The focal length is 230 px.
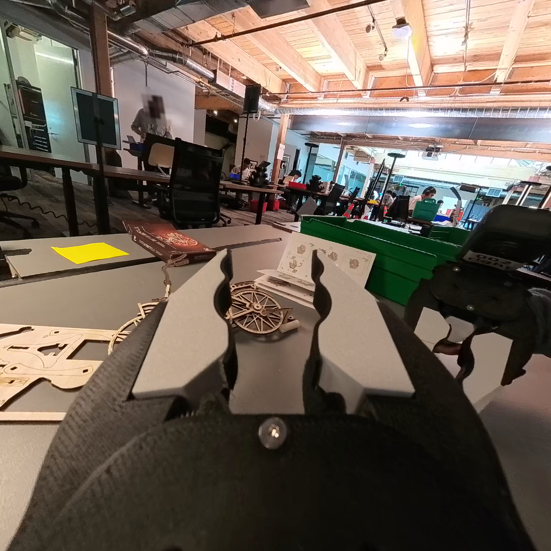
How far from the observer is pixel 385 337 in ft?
0.26

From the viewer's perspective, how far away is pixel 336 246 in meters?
0.43

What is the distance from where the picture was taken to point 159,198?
79.30 inches

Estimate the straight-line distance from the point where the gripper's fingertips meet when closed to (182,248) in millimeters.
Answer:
324

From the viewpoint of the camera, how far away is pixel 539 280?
71.4cm

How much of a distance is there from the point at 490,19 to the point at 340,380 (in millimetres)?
5674

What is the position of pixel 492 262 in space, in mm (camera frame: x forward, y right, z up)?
(210, 197, 12)

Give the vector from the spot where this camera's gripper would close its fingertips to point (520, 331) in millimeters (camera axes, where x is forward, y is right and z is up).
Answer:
(42, 205, -62)

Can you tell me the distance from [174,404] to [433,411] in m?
0.07

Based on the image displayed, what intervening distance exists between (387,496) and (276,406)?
16.0 centimetres

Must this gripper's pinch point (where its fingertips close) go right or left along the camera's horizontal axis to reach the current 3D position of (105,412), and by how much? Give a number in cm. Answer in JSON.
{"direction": "left", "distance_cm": 4.2}

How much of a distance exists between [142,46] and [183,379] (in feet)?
20.02

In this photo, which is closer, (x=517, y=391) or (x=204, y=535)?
(x=204, y=535)

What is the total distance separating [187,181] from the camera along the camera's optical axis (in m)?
1.97

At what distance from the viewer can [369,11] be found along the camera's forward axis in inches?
138.39

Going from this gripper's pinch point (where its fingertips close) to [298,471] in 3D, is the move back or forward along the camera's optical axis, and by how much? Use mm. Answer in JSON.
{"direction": "back", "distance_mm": 108}

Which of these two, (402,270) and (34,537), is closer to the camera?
(34,537)

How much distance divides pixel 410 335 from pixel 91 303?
0.32m

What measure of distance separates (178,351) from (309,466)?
48mm

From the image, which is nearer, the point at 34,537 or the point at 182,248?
the point at 34,537

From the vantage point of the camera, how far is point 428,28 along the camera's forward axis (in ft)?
11.99

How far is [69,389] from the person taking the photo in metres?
0.17

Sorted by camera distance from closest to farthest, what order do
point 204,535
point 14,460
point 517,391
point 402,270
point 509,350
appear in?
point 204,535, point 14,460, point 509,350, point 517,391, point 402,270

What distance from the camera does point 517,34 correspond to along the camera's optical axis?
2943mm

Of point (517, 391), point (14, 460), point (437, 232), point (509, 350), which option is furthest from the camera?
point (437, 232)

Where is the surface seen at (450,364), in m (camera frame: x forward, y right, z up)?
(0.281, 0.213, -0.108)

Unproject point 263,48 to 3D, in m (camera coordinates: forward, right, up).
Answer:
(4.224, -0.223, 4.145)
